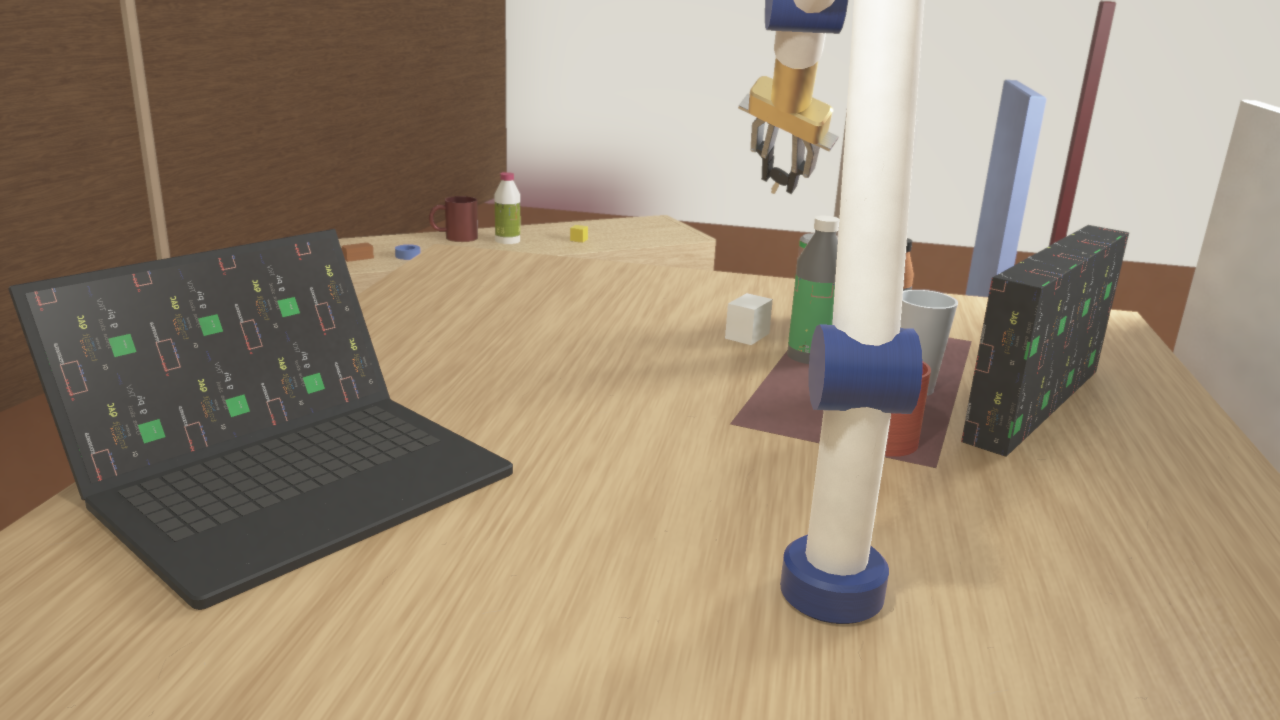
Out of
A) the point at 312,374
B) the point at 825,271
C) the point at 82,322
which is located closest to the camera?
the point at 82,322

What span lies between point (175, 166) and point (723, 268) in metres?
2.505

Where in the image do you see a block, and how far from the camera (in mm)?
[748,318], 1283 mm

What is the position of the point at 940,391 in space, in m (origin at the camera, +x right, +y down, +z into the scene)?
(0.361, 0.038, 1.175)

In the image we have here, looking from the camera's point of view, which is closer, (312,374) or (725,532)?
(725,532)

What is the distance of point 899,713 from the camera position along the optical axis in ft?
2.159

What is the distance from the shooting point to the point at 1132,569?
835mm

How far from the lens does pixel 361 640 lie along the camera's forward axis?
0.703 meters

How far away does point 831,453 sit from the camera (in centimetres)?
71.6

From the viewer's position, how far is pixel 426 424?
1004mm

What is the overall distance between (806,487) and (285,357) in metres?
0.535

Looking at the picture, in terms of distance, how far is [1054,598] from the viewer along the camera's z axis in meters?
0.790

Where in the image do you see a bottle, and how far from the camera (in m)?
(813, 288), 1.202 m

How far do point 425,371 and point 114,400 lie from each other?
1.184 ft

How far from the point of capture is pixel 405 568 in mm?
788

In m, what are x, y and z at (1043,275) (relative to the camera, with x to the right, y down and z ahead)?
(0.410, -0.086, 0.993)

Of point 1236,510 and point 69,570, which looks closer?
point 69,570

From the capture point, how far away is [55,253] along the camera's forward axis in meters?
3.161

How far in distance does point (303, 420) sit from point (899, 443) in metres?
0.608
